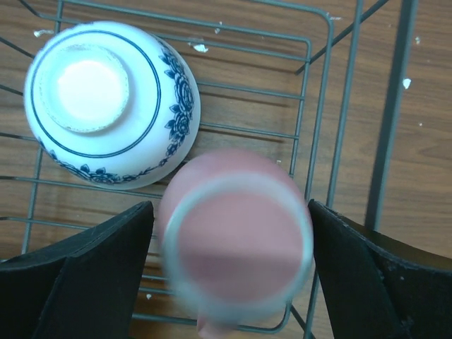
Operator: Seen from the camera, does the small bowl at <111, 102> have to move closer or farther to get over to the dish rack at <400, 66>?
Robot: farther
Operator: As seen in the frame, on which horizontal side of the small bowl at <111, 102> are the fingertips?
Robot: right
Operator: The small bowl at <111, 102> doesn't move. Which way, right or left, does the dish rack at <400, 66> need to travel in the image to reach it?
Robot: left
